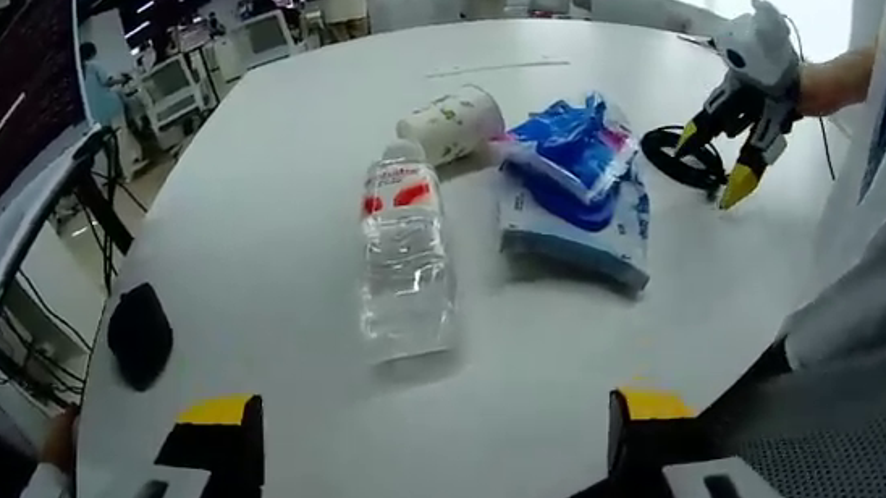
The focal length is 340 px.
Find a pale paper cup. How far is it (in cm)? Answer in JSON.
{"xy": [451, 123], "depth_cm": 28.4}
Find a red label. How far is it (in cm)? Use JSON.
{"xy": [413, 194], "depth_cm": 20.5}
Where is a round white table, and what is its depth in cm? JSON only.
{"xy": [278, 152], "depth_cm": 38.9}
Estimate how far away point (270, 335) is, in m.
0.204
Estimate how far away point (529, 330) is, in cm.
19.2
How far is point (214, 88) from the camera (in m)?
2.710
